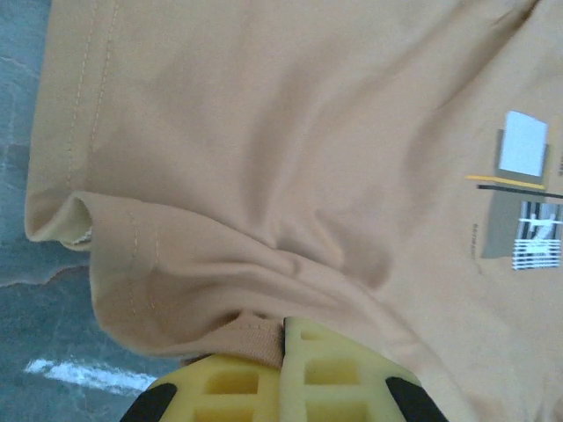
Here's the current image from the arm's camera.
Does pixel x=232, y=377 or pixel x=47, y=198 sit farther from the camera?
Answer: Pixel x=47, y=198.
Camera-to-pixel x=453, y=147 range?
Answer: 8.3 in.
Find the distance between pixel x=132, y=198 and the camera.
Answer: 4.9 in.
Estimate how far from the lens pixel x=353, y=366 is.
Answer: 2.6 in.
Looking at this photo, is pixel x=490, y=375 or pixel x=193, y=204 farther from where the picture was taken?
Answer: Pixel x=490, y=375.
